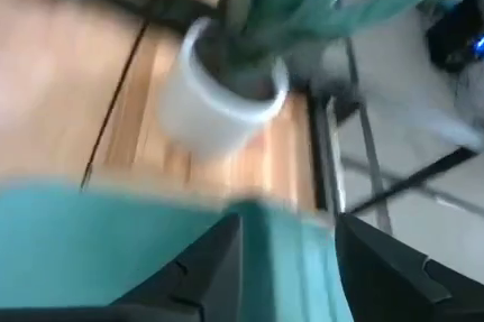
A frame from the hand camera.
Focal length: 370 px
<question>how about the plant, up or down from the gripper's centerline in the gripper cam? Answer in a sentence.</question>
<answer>Move the hand up.</answer>
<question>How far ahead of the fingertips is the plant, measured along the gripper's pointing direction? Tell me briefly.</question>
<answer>Around 0.142 m to go.</answer>
